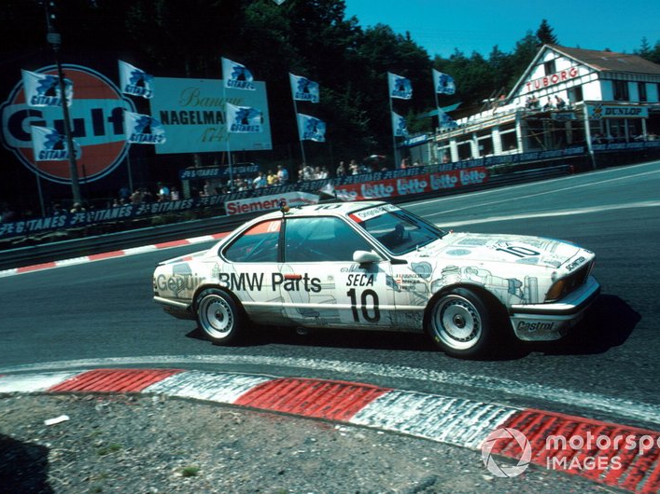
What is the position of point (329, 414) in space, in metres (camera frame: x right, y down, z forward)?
(-0.01, 1.11, 3.81)

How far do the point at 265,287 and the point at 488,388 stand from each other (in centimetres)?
237

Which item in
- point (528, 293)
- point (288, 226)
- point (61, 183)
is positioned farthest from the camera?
point (61, 183)

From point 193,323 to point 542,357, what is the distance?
4054 millimetres

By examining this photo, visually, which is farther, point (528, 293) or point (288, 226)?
point (288, 226)

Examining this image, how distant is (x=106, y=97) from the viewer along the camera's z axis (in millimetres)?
26655

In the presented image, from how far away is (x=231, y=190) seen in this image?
20.4 meters

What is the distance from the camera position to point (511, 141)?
40.3 m

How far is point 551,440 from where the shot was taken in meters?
3.13

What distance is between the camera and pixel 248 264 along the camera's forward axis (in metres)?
5.65

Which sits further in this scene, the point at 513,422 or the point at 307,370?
the point at 307,370

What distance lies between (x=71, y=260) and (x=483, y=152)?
109 ft

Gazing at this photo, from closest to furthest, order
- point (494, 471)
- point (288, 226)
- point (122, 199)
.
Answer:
point (494, 471), point (288, 226), point (122, 199)

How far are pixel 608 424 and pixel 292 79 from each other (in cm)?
2233

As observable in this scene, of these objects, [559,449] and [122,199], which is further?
[122,199]

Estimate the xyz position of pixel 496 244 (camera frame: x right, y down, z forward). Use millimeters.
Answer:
(1432, -20, 4939)

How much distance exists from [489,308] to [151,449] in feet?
8.55

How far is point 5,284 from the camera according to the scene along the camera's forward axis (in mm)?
11540

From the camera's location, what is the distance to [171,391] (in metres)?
4.54

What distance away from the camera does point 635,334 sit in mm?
4615

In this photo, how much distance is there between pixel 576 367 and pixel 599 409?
0.68m

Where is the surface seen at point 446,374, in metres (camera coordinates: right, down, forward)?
(0.89, 0.97, 4.35)

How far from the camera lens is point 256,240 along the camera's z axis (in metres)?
5.76
